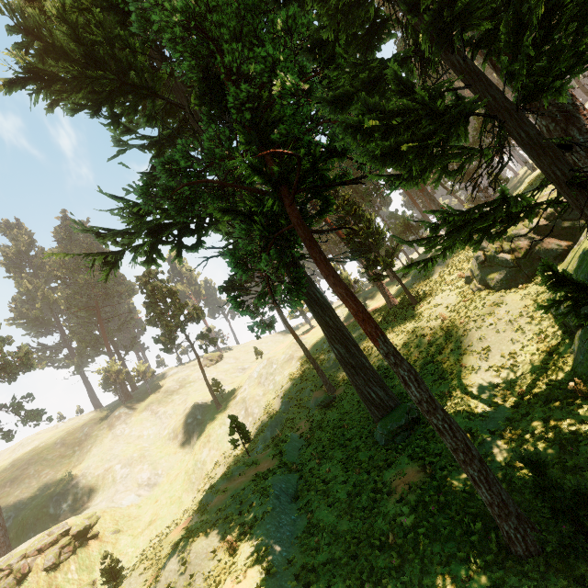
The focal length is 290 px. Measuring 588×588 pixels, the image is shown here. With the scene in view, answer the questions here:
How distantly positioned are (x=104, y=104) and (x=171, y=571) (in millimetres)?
29247

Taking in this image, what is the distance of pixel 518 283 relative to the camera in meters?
19.7

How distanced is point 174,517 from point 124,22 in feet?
141

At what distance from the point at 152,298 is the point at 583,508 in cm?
4712

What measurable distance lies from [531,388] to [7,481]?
7055cm

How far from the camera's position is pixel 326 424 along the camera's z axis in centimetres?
2244

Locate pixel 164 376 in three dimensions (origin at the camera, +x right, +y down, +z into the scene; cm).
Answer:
(-3167, 2017, 7212)

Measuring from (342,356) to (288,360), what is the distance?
25.2 meters

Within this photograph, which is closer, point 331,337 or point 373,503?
point 373,503

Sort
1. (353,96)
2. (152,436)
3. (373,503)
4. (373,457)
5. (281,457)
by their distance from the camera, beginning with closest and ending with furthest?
(353,96) → (373,503) → (373,457) → (281,457) → (152,436)

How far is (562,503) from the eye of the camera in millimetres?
6926

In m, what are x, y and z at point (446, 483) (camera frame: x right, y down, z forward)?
(6.27, 7.82, 12.12)

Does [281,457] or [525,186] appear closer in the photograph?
[281,457]

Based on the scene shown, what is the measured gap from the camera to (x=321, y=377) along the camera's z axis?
1106 inches

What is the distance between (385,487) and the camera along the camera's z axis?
13.9 m

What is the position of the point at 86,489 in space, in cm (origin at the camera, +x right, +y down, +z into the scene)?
(-2806, 2644, 3981)

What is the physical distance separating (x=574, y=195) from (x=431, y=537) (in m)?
11.7

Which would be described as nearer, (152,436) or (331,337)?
(331,337)

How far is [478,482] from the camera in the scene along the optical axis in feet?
30.2

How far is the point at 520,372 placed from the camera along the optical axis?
15195mm

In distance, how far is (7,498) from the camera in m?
42.5

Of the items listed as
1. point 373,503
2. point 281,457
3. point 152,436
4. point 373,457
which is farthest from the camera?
point 152,436

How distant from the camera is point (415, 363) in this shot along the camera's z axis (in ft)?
72.5
